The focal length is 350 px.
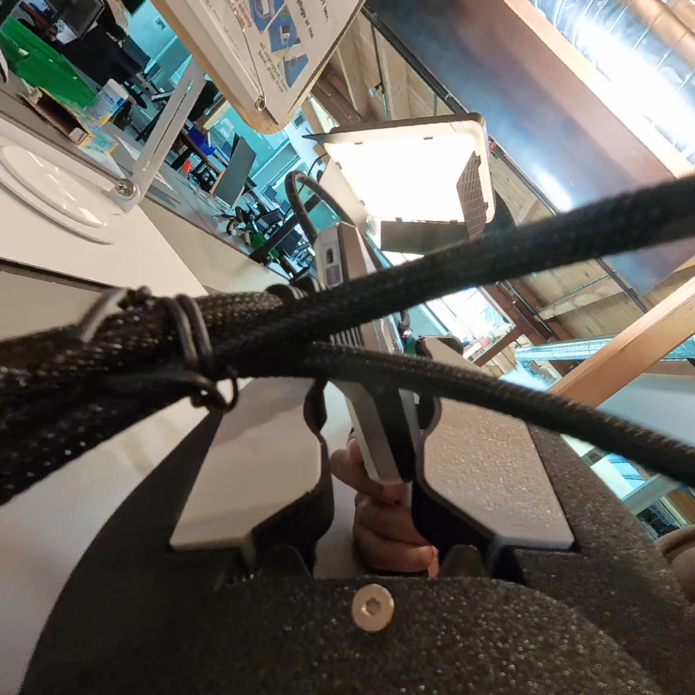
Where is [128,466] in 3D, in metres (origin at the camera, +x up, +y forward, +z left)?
(-0.053, 0.156, 0.093)

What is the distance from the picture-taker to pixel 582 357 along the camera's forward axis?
3740mm

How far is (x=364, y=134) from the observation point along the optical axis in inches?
22.40

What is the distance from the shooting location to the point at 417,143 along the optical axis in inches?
21.51

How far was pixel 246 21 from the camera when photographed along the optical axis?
306mm

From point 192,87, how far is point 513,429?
384 mm

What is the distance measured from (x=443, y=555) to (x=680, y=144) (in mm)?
2102

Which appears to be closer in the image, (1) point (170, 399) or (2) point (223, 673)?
(2) point (223, 673)

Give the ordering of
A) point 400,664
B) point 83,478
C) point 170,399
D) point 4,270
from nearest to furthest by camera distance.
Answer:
point 400,664
point 170,399
point 83,478
point 4,270

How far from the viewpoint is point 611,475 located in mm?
4054

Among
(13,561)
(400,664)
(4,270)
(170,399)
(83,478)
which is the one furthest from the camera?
(4,270)

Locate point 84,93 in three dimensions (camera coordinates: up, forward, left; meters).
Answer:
(1.112, 1.737, 1.149)

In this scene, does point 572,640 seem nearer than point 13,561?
Yes

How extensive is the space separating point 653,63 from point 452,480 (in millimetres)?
2076

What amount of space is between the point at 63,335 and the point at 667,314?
2224 mm

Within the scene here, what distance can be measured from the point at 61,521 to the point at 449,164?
612mm

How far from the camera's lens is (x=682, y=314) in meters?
1.576

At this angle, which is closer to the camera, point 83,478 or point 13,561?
point 13,561

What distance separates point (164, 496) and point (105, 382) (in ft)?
0.091

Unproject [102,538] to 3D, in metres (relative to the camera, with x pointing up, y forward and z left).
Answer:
(-0.035, 0.064, 0.043)

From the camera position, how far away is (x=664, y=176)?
5.950 ft

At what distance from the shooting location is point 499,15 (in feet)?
6.974

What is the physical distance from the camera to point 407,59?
324.2 centimetres
